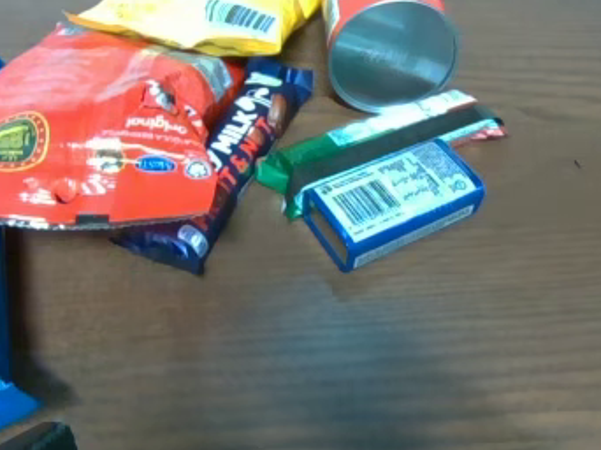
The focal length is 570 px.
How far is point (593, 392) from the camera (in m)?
0.230
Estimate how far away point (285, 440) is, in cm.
20.8
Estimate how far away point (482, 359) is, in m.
0.235
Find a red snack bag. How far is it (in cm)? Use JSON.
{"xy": [69, 150], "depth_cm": 21.5}
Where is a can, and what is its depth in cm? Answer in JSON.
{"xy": [389, 25], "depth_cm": 27.9}
